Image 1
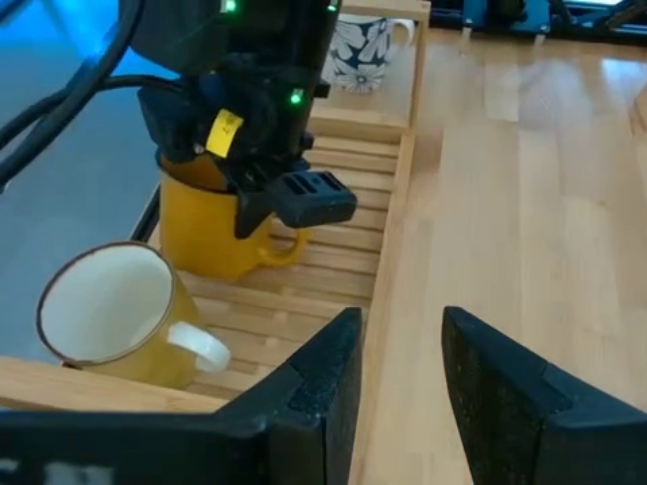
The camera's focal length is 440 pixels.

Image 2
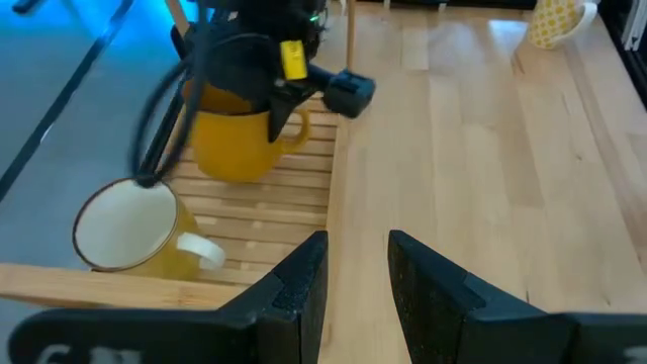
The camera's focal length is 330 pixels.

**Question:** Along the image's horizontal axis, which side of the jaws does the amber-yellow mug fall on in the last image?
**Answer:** left

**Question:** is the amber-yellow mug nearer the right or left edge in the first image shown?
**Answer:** left

